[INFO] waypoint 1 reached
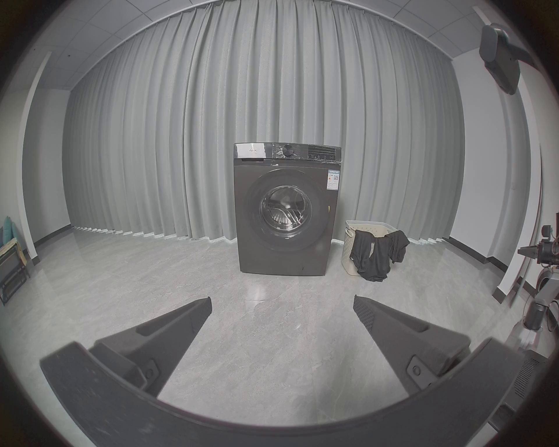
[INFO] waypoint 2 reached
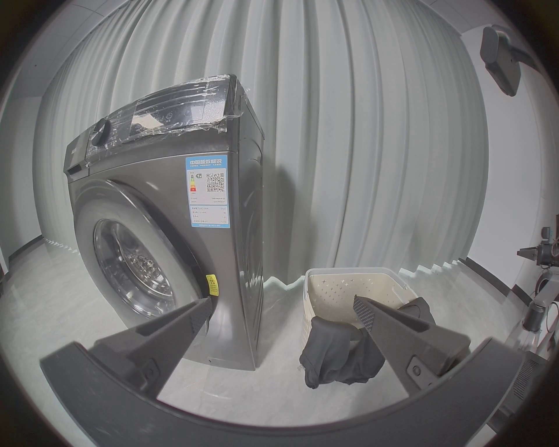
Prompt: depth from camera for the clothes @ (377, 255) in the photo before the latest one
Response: ~88.4 centimetres

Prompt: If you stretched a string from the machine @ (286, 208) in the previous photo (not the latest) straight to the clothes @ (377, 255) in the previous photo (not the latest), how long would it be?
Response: ~67.8 centimetres

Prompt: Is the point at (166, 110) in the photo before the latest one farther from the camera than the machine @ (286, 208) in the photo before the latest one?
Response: Yes

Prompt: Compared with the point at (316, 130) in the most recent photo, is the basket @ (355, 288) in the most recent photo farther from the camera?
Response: No

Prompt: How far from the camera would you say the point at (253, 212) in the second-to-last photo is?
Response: ~84.1 centimetres

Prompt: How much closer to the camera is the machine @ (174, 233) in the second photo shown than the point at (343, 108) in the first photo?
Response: 85.2 centimetres

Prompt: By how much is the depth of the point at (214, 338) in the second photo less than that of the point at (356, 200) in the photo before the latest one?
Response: 99.6 centimetres

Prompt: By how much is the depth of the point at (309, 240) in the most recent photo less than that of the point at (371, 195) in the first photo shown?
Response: 42.3 centimetres

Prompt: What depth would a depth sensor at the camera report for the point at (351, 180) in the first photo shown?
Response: ~131.3 centimetres

